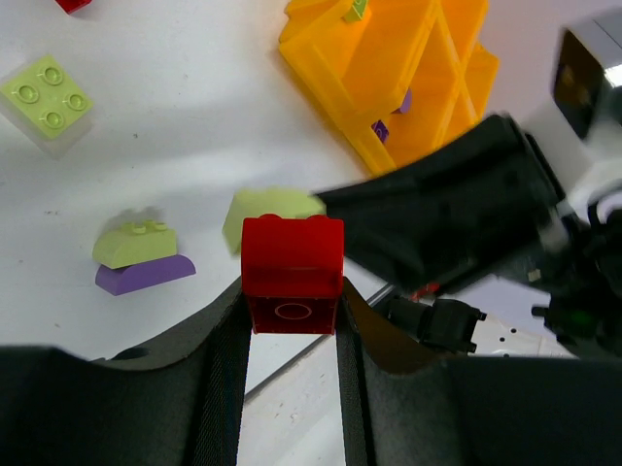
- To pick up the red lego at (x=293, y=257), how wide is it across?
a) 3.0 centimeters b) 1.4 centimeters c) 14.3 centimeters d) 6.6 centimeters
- a) 3.0 centimeters
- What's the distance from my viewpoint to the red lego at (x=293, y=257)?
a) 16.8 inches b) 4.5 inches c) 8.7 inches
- b) 4.5 inches
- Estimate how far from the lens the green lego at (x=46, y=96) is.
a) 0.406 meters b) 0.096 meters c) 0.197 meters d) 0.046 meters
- c) 0.197 meters
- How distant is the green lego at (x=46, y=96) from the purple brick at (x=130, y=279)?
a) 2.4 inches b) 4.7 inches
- b) 4.7 inches
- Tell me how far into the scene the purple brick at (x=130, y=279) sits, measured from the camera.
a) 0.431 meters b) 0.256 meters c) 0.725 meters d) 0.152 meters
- b) 0.256 meters
